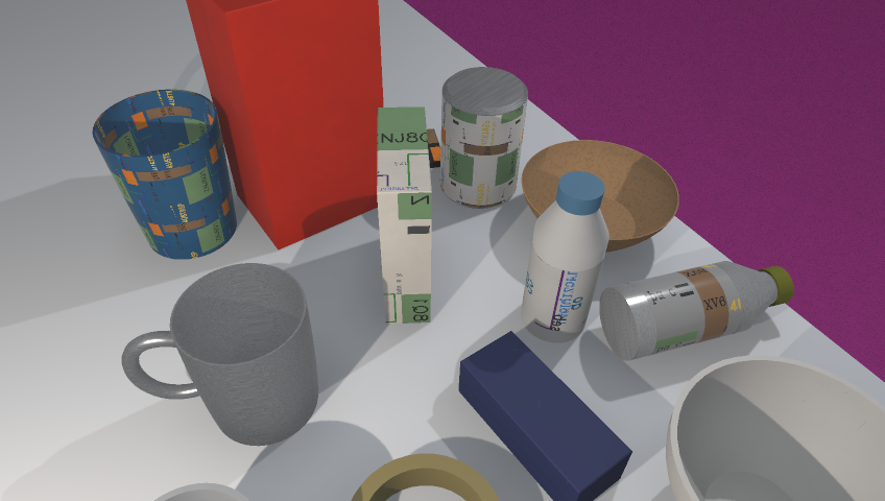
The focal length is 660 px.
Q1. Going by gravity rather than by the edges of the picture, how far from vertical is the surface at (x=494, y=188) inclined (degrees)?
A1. roughly 0 degrees

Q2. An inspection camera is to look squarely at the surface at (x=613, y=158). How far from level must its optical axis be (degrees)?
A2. roughly 29 degrees

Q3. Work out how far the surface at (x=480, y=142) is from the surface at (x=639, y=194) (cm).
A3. roughly 16 cm

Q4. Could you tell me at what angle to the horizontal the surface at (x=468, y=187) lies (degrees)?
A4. roughly 90 degrees

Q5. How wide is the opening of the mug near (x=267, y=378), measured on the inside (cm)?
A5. roughly 8 cm

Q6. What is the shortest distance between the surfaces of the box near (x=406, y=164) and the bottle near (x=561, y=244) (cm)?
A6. roughly 7 cm

